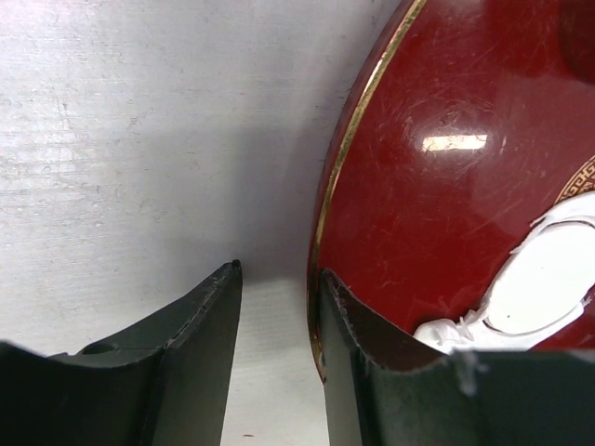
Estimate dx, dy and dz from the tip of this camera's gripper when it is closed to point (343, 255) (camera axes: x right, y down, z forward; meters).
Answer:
(0.025, -0.006, 0.003)

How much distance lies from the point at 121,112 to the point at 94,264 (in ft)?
0.174

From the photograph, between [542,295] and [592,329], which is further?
[592,329]

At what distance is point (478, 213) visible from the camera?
16.0 centimetres

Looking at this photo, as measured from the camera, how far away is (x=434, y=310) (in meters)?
0.181

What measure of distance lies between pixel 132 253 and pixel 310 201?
6.4 cm

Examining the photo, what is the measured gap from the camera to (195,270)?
14.6cm

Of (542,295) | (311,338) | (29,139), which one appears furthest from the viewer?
(542,295)

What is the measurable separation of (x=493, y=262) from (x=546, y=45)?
0.088 metres

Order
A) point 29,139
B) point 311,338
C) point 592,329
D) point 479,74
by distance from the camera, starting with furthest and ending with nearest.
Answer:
point 592,329 > point 311,338 > point 479,74 > point 29,139

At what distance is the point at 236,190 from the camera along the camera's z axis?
0.135 m

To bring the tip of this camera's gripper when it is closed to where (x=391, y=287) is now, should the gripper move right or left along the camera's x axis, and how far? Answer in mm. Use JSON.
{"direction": "right", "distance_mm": 47}

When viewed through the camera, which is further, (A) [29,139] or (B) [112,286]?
(B) [112,286]

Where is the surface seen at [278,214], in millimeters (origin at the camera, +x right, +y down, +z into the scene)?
(-7, -3, 143)

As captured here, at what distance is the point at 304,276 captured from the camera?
0.160m

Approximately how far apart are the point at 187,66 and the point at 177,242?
0.191ft

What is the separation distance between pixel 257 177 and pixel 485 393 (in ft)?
0.364

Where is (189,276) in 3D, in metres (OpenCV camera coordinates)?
(-0.040, 0.020, 0.146)

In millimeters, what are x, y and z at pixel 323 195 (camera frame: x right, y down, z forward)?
(9, -9, 134)

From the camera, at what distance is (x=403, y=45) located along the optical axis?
121mm

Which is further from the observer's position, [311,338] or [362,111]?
[311,338]

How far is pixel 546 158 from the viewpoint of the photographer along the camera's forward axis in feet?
0.509

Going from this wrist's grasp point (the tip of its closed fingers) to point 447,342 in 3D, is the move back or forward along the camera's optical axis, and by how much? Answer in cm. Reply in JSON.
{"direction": "forward", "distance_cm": 3.6}

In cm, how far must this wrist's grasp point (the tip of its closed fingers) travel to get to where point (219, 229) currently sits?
2.7

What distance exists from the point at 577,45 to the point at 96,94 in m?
0.149

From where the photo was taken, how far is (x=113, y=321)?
5.79 inches

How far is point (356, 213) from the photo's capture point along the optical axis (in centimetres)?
14.4
